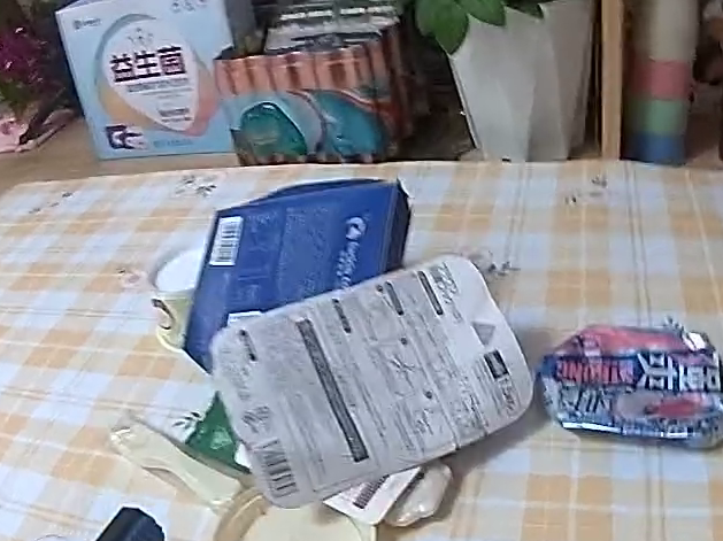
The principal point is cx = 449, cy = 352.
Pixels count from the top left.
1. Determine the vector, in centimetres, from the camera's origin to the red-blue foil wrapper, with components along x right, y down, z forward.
(10.3, 4.0, 42.8)
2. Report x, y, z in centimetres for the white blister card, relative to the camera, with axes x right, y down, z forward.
(-4.8, 3.6, 38.8)
